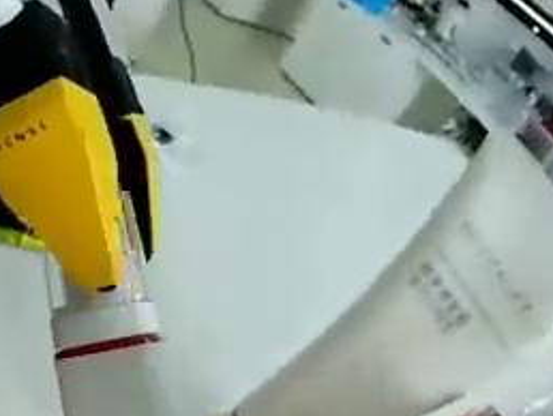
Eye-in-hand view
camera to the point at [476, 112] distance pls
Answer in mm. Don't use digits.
two thousand four hundred ten millimetres
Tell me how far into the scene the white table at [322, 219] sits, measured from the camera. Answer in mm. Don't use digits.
four hundred twenty-three millimetres
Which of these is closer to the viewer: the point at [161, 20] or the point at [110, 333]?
the point at [110, 333]
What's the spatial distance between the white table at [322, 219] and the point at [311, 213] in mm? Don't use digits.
twelve millimetres
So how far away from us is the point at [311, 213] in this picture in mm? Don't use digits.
four hundred nineteen millimetres
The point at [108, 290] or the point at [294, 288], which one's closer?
the point at [108, 290]
